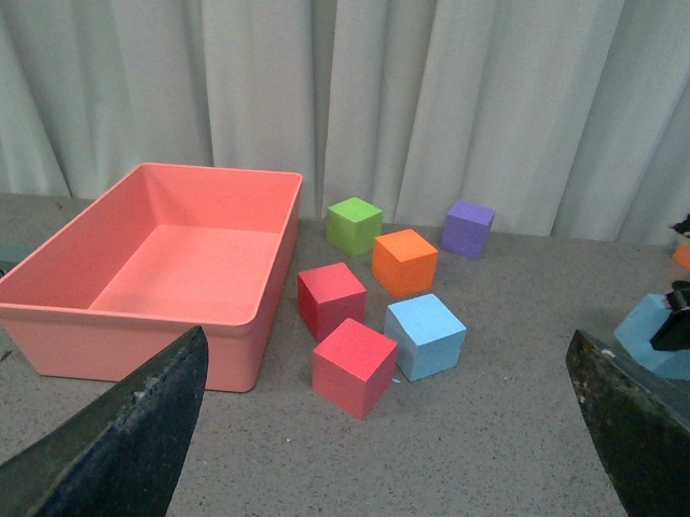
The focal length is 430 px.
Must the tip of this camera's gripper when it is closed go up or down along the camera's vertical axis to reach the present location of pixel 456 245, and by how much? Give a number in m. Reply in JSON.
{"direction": "up", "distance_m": 0.049}

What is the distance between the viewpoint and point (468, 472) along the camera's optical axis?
0.367 meters

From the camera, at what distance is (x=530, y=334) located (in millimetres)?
520

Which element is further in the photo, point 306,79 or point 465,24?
point 306,79

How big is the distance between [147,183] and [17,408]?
0.353m

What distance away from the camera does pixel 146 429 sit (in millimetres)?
73

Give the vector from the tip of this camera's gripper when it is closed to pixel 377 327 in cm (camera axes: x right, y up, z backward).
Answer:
(3.0, -5.7, -41.3)

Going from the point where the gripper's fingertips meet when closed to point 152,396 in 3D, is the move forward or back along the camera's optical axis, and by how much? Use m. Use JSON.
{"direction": "back", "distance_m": 0.027}

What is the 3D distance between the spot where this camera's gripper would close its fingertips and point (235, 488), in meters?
0.309

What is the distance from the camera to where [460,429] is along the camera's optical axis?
0.404 m

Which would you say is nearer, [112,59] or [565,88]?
[565,88]

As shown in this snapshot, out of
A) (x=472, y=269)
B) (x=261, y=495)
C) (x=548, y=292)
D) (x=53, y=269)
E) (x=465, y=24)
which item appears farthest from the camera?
(x=472, y=269)

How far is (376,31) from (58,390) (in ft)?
1.831

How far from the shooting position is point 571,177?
0.688 meters

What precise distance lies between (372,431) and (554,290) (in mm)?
358

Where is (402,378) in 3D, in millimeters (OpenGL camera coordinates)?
(61, -119, -451)

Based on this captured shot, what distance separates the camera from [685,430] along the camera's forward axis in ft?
0.226

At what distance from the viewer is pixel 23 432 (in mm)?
376

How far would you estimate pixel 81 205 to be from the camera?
741 millimetres

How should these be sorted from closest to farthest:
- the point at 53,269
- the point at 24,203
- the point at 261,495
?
1. the point at 261,495
2. the point at 53,269
3. the point at 24,203

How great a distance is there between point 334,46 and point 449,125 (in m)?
0.197

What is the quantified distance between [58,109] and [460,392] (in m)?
0.744

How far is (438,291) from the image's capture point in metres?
0.583

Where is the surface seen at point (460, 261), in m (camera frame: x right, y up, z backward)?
(0.176, 0.006, -0.648)

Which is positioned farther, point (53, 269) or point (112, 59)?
point (112, 59)

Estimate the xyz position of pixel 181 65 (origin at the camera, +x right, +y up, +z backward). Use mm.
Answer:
(-237, 292, -625)

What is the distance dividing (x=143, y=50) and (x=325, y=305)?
1.494ft
